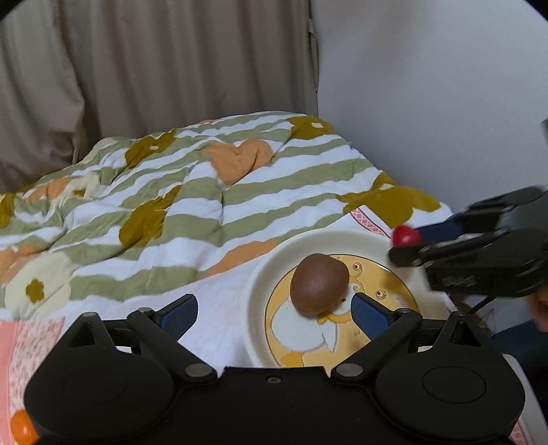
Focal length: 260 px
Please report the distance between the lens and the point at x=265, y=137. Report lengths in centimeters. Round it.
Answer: The depth is 85 cm.
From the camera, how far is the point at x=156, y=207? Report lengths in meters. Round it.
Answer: Estimated at 0.64 m.
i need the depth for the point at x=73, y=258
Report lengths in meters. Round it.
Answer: Roughly 0.51 m.
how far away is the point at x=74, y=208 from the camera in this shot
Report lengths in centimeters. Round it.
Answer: I'd estimate 63 cm.
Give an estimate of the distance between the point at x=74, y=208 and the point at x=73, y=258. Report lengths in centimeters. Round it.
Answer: Best guess: 22 cm.
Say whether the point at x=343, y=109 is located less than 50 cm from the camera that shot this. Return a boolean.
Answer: false
